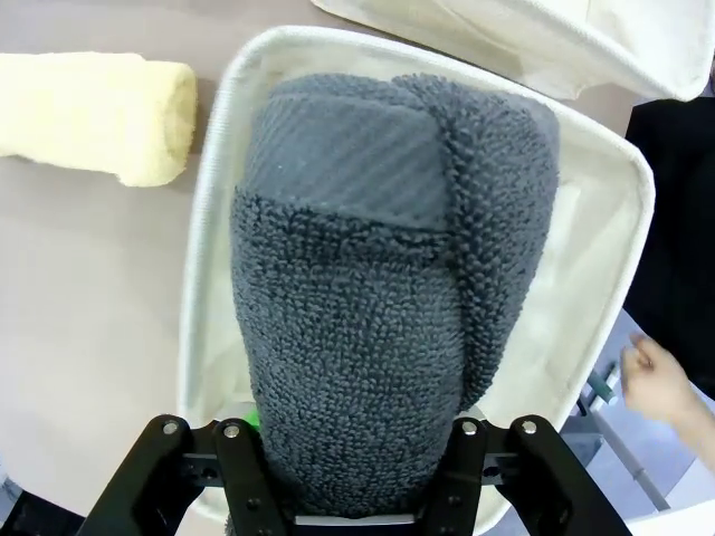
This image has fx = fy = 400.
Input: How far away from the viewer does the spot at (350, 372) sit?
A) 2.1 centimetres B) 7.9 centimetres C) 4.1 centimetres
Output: B
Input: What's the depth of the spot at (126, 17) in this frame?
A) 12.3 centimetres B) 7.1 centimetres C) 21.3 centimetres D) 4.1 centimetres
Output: C
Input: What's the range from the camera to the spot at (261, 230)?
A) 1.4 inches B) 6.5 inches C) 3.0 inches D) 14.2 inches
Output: C
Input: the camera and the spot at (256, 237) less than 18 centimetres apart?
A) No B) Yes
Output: B
